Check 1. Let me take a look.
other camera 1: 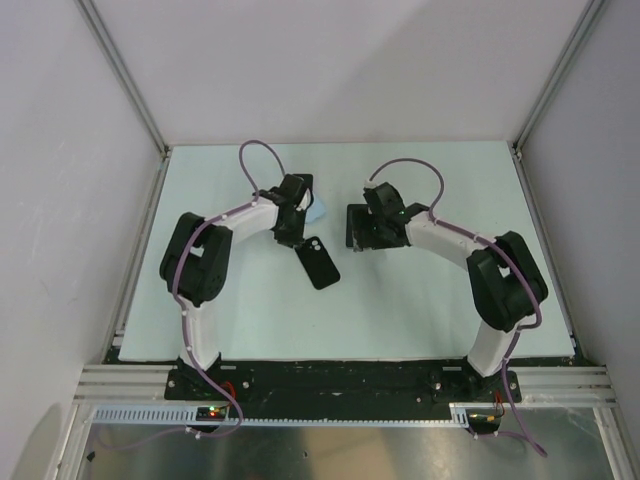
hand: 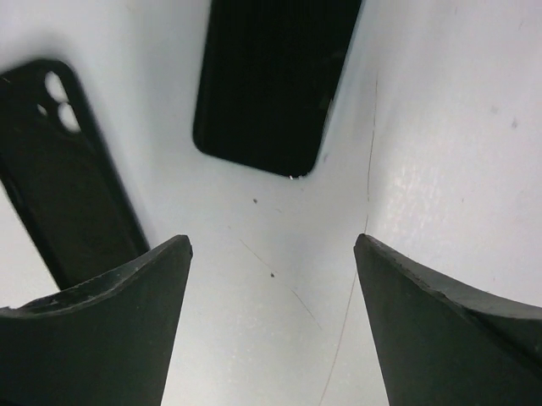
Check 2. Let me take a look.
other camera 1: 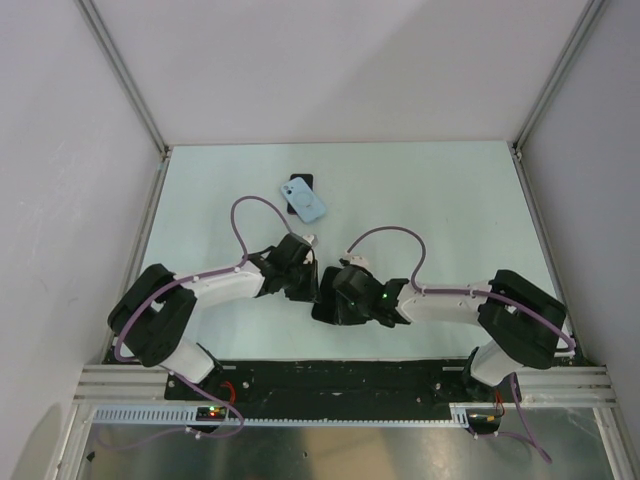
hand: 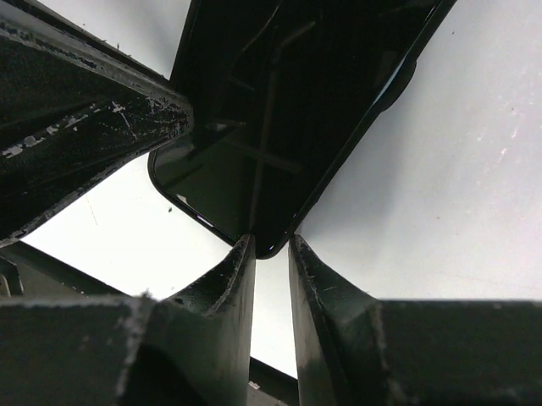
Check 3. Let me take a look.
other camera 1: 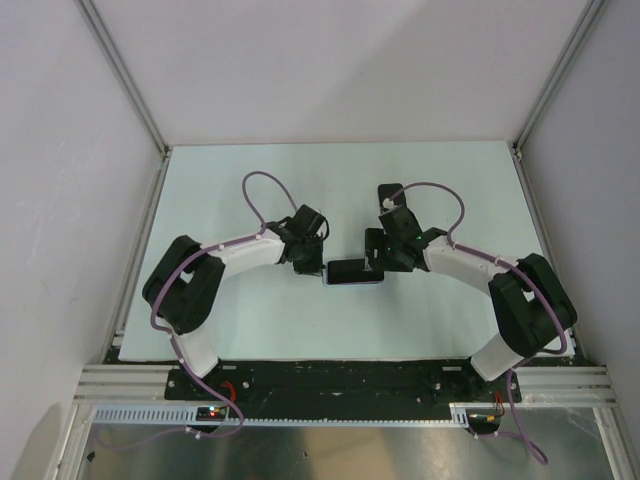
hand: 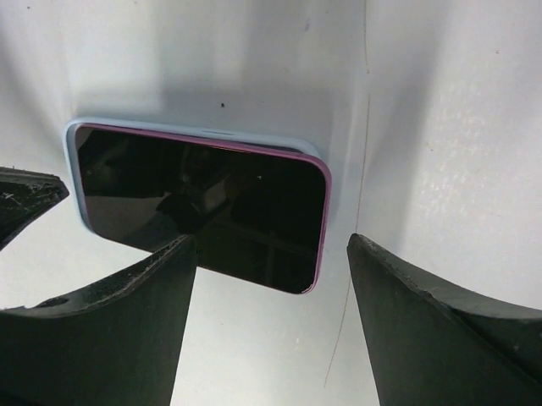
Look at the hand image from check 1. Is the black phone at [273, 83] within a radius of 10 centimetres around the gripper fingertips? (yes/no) yes
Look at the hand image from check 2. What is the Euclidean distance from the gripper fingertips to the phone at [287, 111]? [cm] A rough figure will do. 6 centimetres
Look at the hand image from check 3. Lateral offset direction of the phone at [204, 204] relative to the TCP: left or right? left
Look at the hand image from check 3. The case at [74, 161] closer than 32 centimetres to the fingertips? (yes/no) yes
